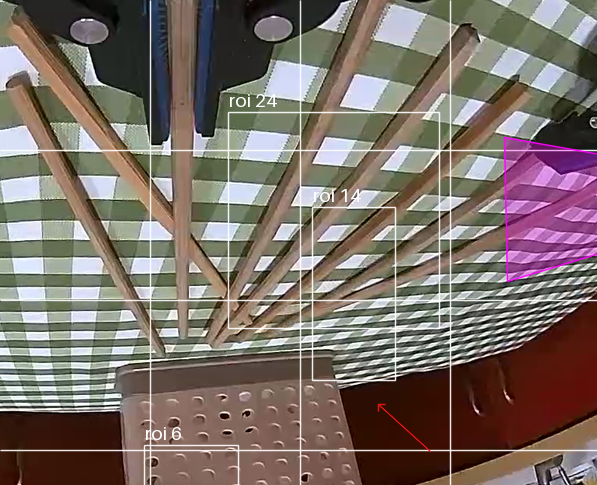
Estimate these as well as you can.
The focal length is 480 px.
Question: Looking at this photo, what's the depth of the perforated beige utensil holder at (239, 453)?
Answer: about 12.6 in

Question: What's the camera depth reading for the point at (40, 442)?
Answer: about 21.9 in

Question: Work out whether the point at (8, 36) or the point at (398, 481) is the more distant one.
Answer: the point at (398, 481)

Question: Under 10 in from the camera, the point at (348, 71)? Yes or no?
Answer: yes

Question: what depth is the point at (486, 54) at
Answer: about 6.3 in

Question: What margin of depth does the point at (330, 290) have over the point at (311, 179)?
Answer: about 4.0 in

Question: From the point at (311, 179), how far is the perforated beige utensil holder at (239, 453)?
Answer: about 8.8 in

